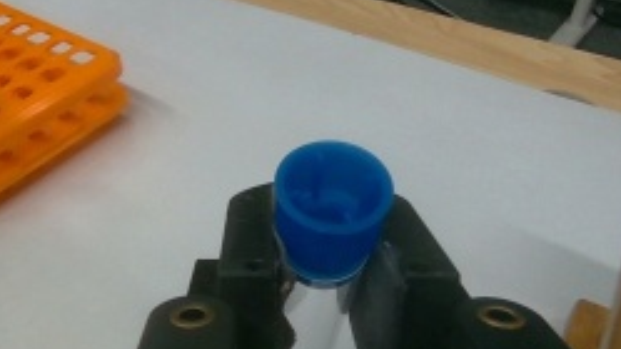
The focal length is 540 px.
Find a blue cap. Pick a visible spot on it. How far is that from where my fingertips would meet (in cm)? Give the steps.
Where the fingertips would meet: pixel (303, 245), depth ≈ 11.2 cm
Blue cap: pixel (332, 185), depth ≈ 8.9 cm
Forward = object depth - fingertip depth = 8.9 - 11.2 = -2.3 cm
Right of the fingertips ≈ 0.3 cm
Down from the fingertips ≈ -1.1 cm
Straight-line distance = √(forward² + right² + down²) = √((-2.3)² + 0.3² + (-1.1)²) = 2.6 cm
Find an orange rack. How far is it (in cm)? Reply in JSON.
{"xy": [28, 93], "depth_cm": 30.6}
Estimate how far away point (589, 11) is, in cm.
144.0
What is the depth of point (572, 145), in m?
0.30
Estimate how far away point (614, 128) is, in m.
0.31
